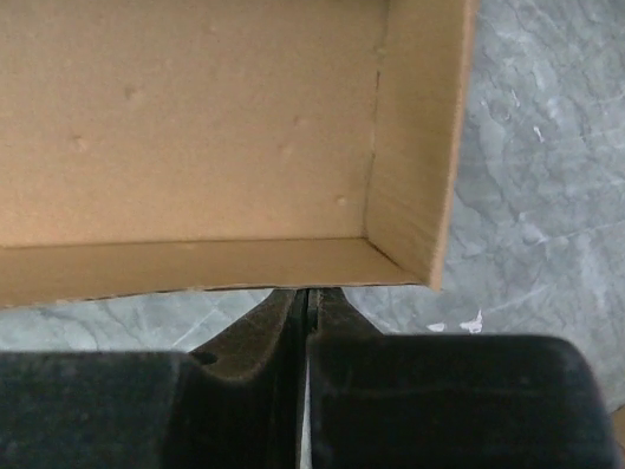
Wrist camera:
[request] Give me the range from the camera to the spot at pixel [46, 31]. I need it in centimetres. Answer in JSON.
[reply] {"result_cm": 13.3}
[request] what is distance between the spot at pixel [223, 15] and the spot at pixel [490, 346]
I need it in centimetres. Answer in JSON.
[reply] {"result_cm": 13.4}
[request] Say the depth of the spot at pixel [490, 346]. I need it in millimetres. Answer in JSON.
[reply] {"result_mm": 35}
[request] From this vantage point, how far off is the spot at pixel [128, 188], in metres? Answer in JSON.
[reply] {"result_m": 0.148}
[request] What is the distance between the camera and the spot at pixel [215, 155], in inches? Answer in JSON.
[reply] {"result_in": 5.9}
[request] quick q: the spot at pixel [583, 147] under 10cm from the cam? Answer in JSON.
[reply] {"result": false}
